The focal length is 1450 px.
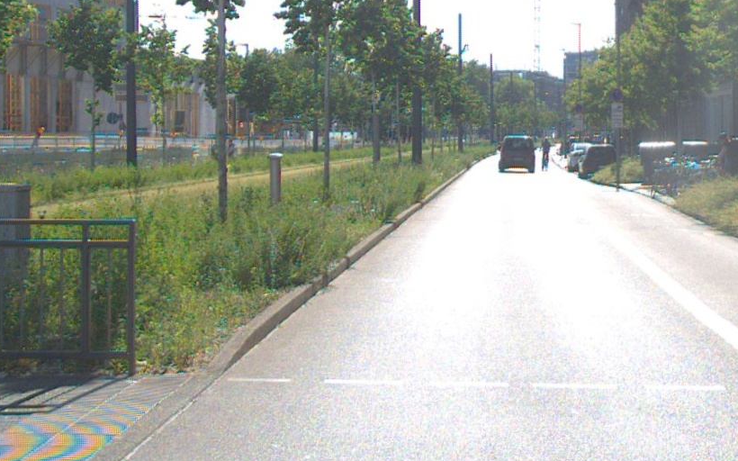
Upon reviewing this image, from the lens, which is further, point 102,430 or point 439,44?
point 439,44

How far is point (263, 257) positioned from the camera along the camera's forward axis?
14.3m

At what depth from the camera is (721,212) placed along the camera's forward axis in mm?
28629

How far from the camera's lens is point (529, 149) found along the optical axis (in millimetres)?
73985

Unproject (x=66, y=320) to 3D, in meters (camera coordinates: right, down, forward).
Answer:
(-2.35, 0.66, 11.82)

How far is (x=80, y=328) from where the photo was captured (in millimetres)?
10513

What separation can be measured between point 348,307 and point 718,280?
17.9 feet

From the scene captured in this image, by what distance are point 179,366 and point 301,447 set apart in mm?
2725

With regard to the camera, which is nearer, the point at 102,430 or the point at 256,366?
the point at 102,430

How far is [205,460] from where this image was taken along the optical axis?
24.1 feet

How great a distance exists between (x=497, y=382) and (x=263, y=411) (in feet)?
5.78

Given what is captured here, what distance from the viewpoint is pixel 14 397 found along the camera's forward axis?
8.88 metres

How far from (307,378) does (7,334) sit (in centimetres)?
228

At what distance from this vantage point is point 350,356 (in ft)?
34.9

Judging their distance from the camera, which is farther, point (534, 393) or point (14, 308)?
point (14, 308)

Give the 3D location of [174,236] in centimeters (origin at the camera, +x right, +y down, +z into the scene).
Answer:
(-198, 5, 1527)

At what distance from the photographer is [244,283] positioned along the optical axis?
46.6 ft

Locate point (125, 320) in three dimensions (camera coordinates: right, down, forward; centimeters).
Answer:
(-165, 58, 1030)

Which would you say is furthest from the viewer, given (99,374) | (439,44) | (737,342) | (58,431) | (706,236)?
(439,44)

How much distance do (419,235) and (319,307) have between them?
409 inches

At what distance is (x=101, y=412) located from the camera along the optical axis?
27.4ft

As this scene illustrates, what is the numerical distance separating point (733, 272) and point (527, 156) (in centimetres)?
5598

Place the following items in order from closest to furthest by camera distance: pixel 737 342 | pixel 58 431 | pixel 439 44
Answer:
1. pixel 58 431
2. pixel 737 342
3. pixel 439 44
